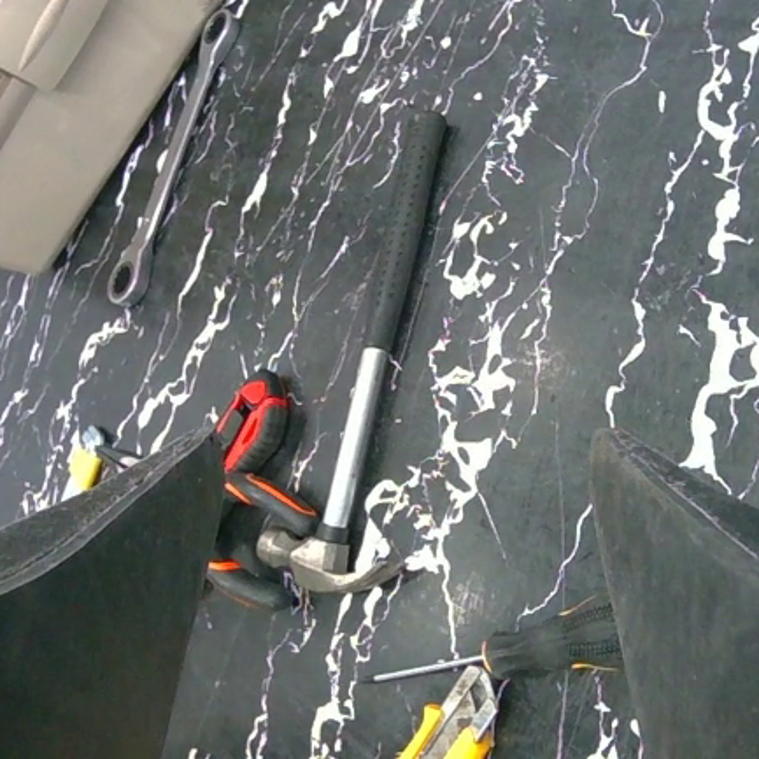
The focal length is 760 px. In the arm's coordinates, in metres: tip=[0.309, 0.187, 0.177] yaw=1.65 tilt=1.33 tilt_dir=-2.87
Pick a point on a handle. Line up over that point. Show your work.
Handle: pixel (425, 127)
Going straight down, the gripper lands at: (690, 535)
Error right in the picture ≈ -0.098 m
Error up in the picture ≈ 0.212 m
Picture right, in the arm's axes = (cos(yaw), sin(yaw)) = (cos(1.65), sin(1.65)) = (-0.079, 0.997)
Picture up, in the arm's axes = (-sin(yaw), cos(yaw)) = (-0.997, -0.079)
Move = error right × picture right + error up × picture up = -0.098 × (-0.079, 0.997) + 0.212 × (-0.997, -0.079) = (-0.204, -0.114) m
Goal = tip + move = (0.309, 0.187) + (-0.204, -0.114) = (0.105, 0.073) m
Length of the move = √((-0.204)² + (-0.114)²) = 0.234 m
Lined up before the move (within 0.02 m)? 0.234 ≥ 0.02, so no
